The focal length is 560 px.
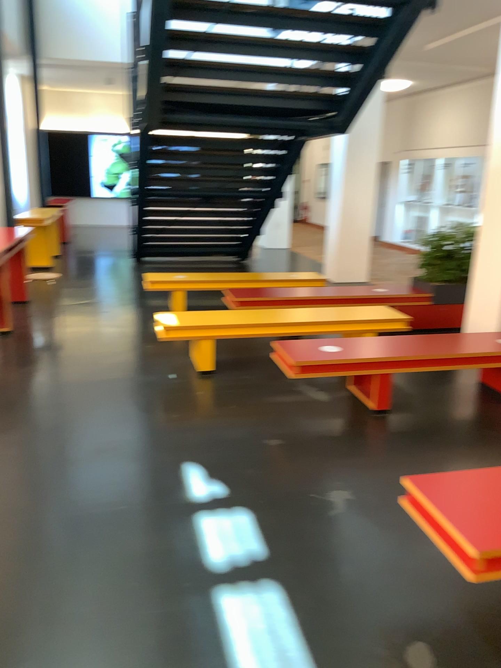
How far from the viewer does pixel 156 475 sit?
3096 mm

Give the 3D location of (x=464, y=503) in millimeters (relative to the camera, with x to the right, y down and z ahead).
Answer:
(810, 667, 2092)

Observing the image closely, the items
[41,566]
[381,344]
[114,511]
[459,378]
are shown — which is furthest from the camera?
[459,378]

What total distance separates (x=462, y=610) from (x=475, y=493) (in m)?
0.47

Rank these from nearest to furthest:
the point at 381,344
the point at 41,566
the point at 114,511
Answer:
the point at 41,566 → the point at 114,511 → the point at 381,344

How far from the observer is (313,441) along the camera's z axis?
3572 mm

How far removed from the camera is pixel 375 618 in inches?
84.0

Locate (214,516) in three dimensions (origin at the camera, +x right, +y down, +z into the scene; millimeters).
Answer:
(-174, 934, 2730)

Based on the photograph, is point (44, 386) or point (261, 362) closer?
point (44, 386)

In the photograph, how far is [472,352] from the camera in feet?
13.5

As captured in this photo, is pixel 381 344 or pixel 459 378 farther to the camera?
pixel 459 378

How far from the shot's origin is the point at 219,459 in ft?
10.8

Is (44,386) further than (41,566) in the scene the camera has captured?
Yes

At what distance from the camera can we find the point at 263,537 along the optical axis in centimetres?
259

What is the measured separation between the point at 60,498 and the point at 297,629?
4.59 feet

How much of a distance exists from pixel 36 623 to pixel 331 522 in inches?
54.1

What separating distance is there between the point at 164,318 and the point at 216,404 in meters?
1.07

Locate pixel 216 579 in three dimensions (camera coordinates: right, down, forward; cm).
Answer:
(-14, 105, 231)

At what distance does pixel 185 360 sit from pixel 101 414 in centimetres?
123

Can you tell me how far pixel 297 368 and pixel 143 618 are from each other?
203 centimetres

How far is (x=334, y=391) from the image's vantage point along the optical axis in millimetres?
4418

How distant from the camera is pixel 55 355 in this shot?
16.2 ft

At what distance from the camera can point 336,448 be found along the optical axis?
347cm
